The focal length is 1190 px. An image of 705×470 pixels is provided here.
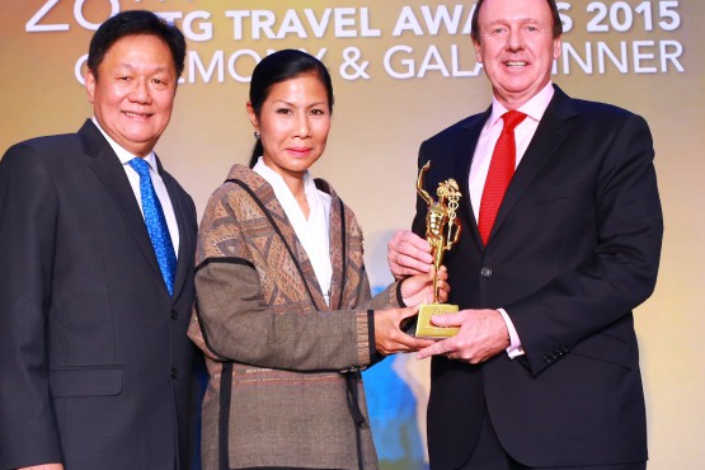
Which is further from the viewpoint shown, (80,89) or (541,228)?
(80,89)

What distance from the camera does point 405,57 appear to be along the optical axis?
4.38 m

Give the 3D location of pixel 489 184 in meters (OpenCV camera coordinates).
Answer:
(0.30, -0.11, 2.58)

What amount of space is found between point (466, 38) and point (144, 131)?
2.06 m

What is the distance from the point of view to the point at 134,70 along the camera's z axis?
2.62m

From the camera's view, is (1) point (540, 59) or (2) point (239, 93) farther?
(2) point (239, 93)

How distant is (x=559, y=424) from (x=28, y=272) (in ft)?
3.65

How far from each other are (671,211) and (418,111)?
99cm

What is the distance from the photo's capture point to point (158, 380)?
2426 millimetres

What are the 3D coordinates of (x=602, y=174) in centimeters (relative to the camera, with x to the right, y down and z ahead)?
(53, -13, 252)

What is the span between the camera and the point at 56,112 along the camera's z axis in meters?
4.32

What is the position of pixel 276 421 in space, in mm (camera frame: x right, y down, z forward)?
(-146, 357, 2264)

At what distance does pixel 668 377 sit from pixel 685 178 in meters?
0.73

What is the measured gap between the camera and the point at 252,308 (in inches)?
90.5

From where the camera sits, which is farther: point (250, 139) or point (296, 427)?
point (250, 139)

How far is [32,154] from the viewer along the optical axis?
97.7 inches

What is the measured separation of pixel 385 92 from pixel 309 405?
88.9 inches

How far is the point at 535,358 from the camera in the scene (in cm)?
237

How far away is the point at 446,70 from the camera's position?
14.4ft

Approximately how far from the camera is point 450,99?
172 inches

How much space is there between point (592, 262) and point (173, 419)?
931 mm
